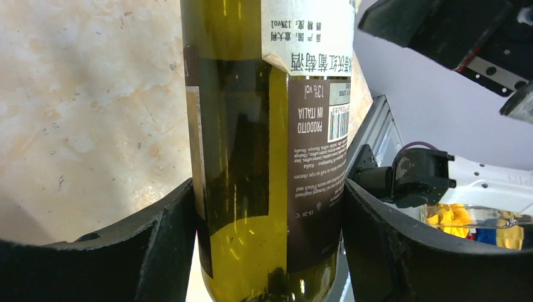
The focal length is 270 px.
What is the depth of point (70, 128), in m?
0.196
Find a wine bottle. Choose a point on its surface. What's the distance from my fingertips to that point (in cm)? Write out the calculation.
Where the fingertips would meet: at (271, 186), depth: about 14.9 cm
Wine bottle: at (267, 47), depth: about 8.9 cm
Ahead = object depth - fingertip depth = 8.9 - 14.9 = -6.0 cm
Right of the fingertips: about -0.1 cm
Down from the fingertips: about -5.3 cm
Total distance = sqrt(ahead^2 + right^2 + down^2) = sqrt((-6.0)^2 + (-0.1)^2 + (-5.3)^2) = 8.0 cm
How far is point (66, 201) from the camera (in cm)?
18.8
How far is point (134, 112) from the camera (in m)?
0.231
